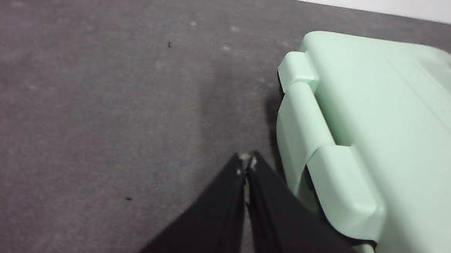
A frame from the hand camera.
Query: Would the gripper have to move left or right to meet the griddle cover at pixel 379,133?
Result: Hmm, right.
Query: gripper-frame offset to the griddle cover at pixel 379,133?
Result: Shift 8.3 cm to the right, 3.6 cm down and 7.8 cm forward.
